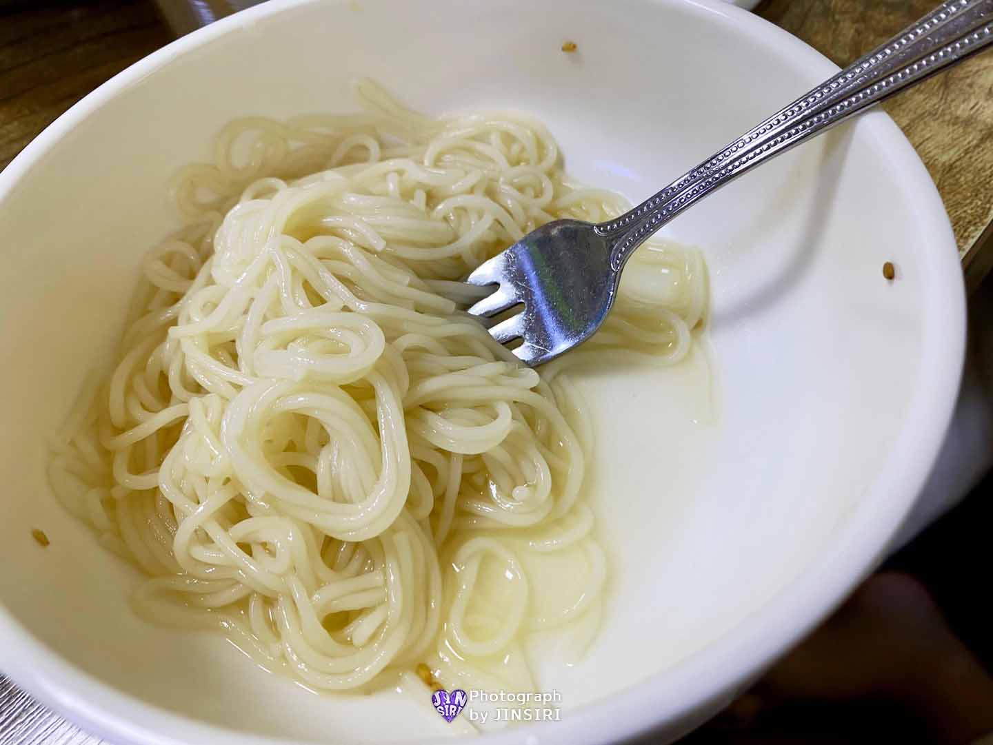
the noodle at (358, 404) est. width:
11.5 centimetres.
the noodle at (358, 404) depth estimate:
19.6 centimetres.
